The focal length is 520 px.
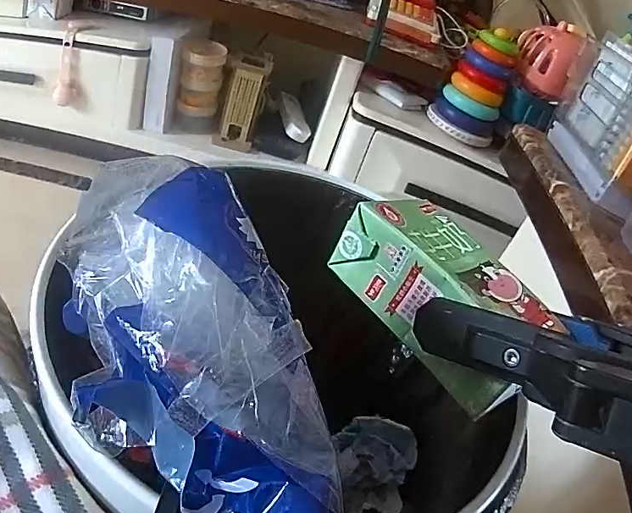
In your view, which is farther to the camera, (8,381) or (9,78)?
(9,78)

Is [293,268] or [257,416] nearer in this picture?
[257,416]

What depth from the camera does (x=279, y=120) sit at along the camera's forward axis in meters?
1.200

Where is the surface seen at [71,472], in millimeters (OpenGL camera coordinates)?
(-75, -66, -139)

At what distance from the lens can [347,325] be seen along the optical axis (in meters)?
0.296

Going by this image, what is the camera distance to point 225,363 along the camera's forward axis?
9.9cm

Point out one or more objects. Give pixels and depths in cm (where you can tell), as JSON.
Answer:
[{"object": "milk carton", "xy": [419, 272], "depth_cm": 18.4}, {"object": "blue plastic bag", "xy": [199, 339], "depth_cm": 10.0}, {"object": "trash bin", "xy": [63, 382]}]

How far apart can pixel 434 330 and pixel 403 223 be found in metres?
0.047

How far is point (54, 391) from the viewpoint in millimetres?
137

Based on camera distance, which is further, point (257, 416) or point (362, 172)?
point (362, 172)

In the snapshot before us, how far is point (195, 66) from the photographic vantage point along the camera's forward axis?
1.001 m

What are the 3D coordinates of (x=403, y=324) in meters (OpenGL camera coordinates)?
(0.032, -0.024, -0.190)

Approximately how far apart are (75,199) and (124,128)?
7.24 inches

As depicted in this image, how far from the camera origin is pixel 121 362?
101 millimetres

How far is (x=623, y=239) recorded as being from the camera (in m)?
0.551

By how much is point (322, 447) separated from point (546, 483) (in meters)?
0.575

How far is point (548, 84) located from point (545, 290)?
18.65 inches

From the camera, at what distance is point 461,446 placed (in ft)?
0.731
